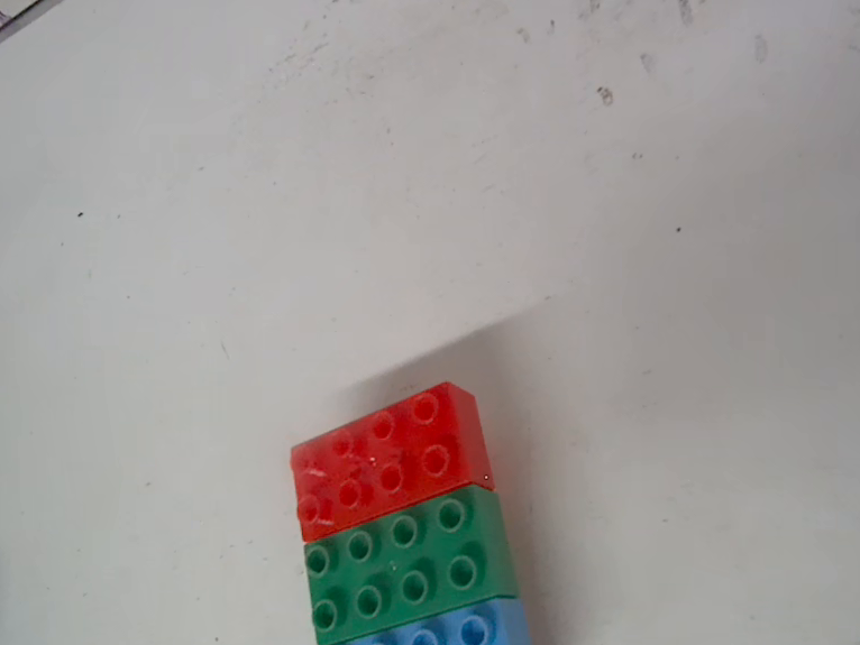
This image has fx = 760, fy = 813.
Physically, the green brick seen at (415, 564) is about 66 mm in length.
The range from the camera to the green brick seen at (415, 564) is 230 mm.
